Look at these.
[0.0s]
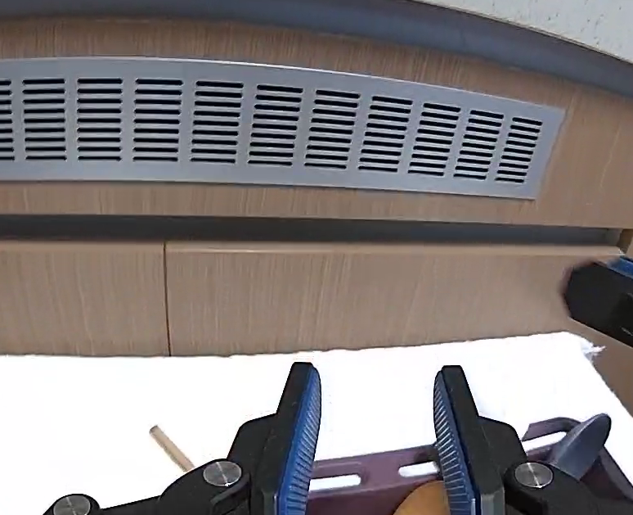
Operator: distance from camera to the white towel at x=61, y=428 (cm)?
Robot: 30.4 cm, roughly.
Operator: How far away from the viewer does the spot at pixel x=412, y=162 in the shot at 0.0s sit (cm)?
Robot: Close to 34.6 cm.
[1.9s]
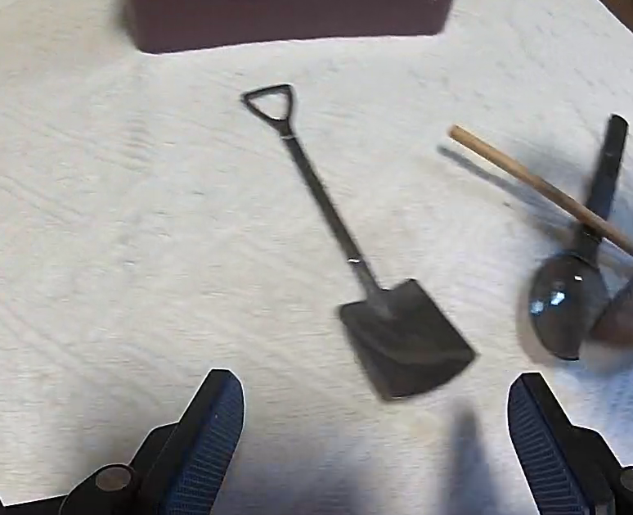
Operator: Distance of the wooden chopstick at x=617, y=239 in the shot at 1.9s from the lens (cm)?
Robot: Maybe 17.9 cm.
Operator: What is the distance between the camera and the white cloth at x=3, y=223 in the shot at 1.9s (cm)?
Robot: The camera is 17.5 cm from the white cloth at x=3, y=223 in the shot at 1.9s.
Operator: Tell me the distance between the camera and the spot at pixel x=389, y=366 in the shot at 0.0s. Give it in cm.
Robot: It's roughly 41.7 cm from the lens.
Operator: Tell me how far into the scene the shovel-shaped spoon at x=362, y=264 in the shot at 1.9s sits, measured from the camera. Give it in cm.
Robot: 17.5 cm or so.
